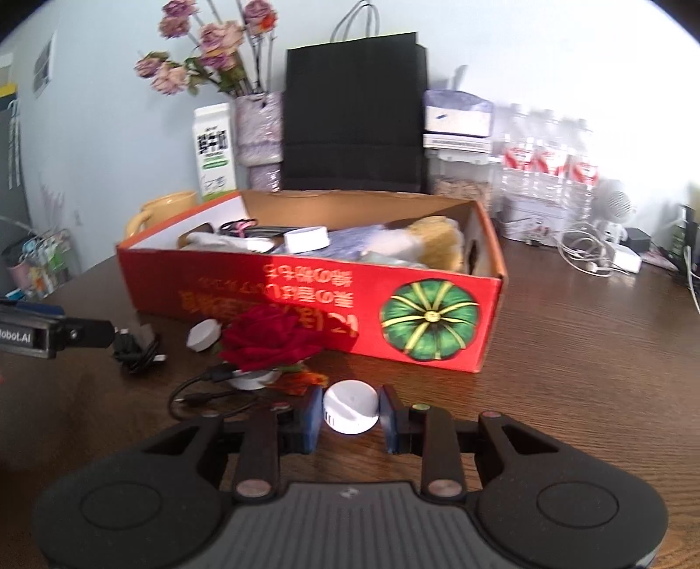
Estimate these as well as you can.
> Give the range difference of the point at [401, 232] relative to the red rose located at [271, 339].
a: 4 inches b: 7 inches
a: 4 inches
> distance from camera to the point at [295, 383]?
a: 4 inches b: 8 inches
b: 8 inches
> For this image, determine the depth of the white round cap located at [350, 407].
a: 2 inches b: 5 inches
b: 5 inches
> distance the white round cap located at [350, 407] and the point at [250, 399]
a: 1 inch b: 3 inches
b: 3 inches
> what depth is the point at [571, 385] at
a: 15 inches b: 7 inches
b: 7 inches
